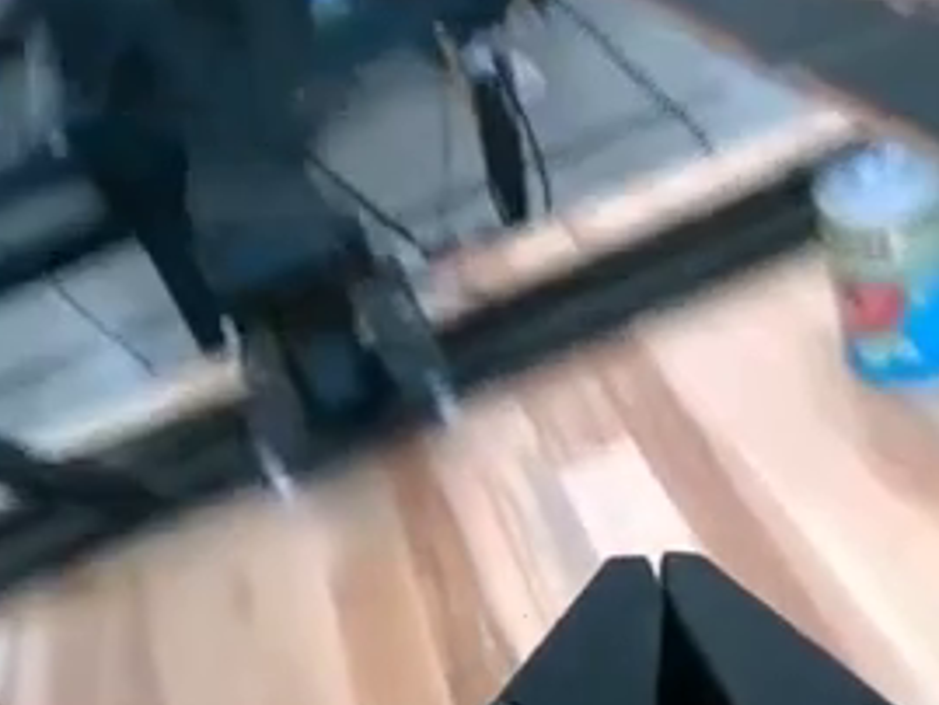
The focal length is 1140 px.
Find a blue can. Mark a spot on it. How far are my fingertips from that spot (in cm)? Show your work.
Where the fingertips would meet: pixel (649, 612), depth ≈ 10.9 cm
Blue can: pixel (888, 193), depth ≈ 53.9 cm
Ahead = object depth - fingertip depth = 53.9 - 10.9 = 43.0 cm
Right of the fingertips ≈ 15.6 cm
Down from the fingertips ≈ -12.5 cm
Distance = sqrt(ahead^2 + right^2 + down^2) = sqrt(43.0^2 + 15.6^2 + (-12.5)^2) = 47.4 cm
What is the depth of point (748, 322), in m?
0.670
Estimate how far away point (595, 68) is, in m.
3.745
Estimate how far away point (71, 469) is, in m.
0.663
